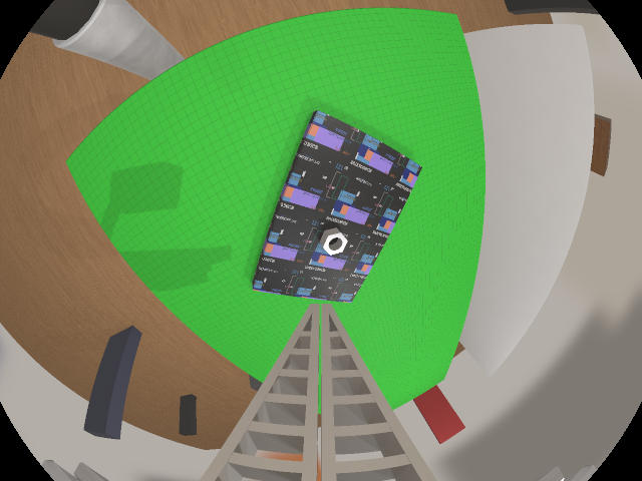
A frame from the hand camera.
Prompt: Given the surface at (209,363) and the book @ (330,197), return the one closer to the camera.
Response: book @ (330,197)

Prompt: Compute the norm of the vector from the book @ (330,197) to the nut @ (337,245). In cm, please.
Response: 5.7

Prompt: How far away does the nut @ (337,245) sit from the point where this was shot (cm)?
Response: 26.0

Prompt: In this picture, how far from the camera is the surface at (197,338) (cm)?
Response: 139.4

